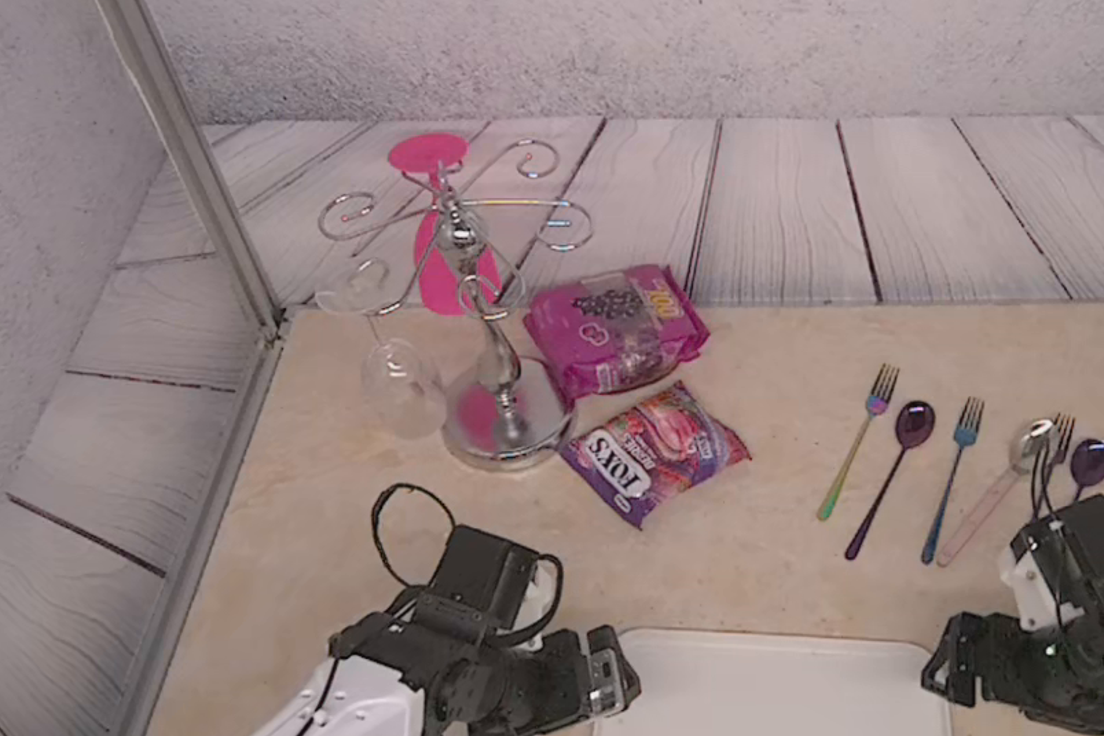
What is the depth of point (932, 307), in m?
1.26
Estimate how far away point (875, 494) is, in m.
1.06
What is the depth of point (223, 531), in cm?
104.6
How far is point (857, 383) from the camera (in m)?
1.16
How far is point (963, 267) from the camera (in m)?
1.24
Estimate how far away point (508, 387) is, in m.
1.08
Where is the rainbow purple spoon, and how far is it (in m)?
(913, 427), 1.109 m
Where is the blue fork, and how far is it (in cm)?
(969, 418), 112.6 cm
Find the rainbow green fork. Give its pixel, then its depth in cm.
(877, 403), 114.5 cm
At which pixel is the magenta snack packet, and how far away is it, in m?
(627, 326), 1.133 m
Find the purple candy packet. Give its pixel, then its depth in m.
(653, 450), 1.075 m
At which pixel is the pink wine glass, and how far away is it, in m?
(454, 271), 0.972 m
